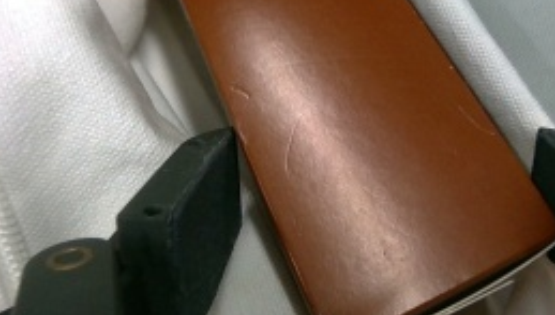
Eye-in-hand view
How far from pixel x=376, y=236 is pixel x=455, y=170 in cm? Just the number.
2.0

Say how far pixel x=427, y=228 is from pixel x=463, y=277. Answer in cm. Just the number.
1.0

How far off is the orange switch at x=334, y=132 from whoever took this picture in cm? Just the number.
not in frame

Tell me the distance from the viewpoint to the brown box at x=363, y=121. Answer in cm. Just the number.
8.9

